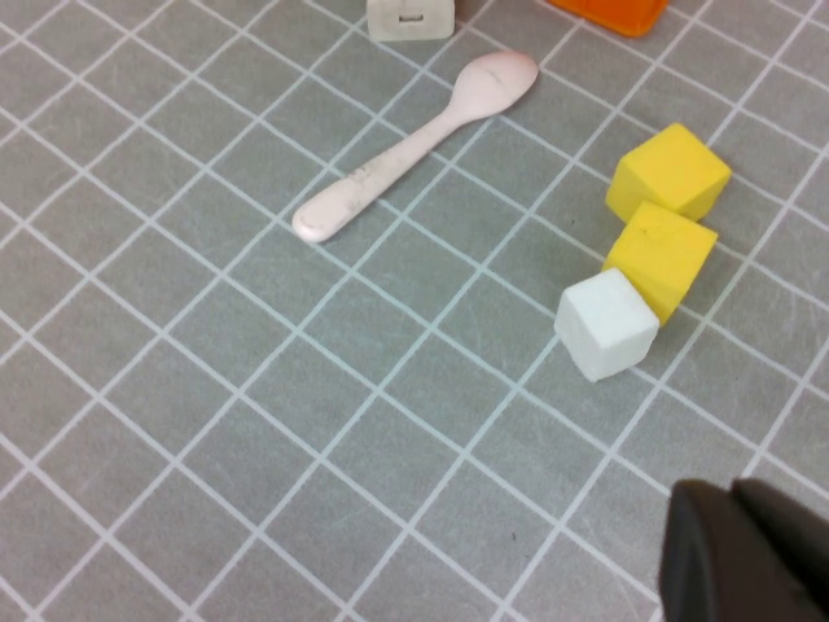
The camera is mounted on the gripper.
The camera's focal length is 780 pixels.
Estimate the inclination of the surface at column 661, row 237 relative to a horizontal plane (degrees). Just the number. 1
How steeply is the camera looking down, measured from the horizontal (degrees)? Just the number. 66
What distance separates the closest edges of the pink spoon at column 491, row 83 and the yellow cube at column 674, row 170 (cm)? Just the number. 7.1
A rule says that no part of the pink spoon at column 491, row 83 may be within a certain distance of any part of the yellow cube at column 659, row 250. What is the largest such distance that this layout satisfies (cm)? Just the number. 9.6
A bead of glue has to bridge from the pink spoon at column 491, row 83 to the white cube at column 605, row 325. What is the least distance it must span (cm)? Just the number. 10.7
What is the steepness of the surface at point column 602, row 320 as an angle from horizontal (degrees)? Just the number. 2
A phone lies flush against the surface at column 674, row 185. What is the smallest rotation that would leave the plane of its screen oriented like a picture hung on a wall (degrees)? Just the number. 88
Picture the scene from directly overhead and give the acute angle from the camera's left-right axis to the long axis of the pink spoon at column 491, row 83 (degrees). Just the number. 46
